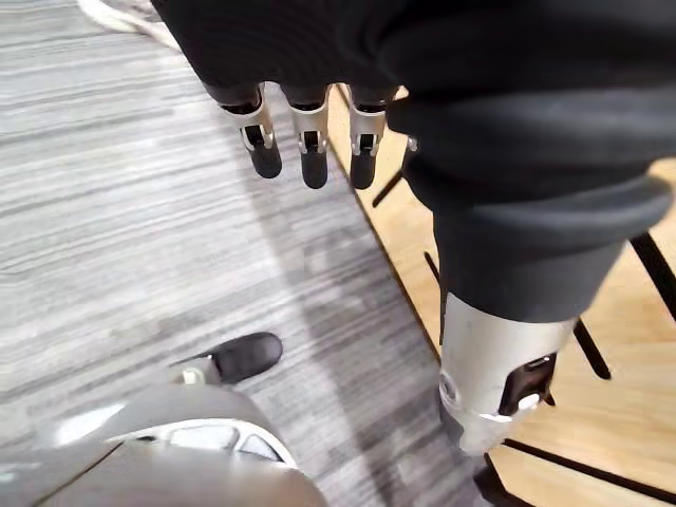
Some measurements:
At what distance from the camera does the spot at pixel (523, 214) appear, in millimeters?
61 millimeters
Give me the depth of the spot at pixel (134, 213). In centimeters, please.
58.2 centimeters
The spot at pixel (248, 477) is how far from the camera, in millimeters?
166 millimeters
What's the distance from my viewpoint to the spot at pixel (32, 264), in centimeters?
51.8 centimeters
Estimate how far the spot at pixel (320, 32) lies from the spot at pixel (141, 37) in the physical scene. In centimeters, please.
87.3 centimeters
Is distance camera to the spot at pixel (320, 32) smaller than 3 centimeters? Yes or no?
no
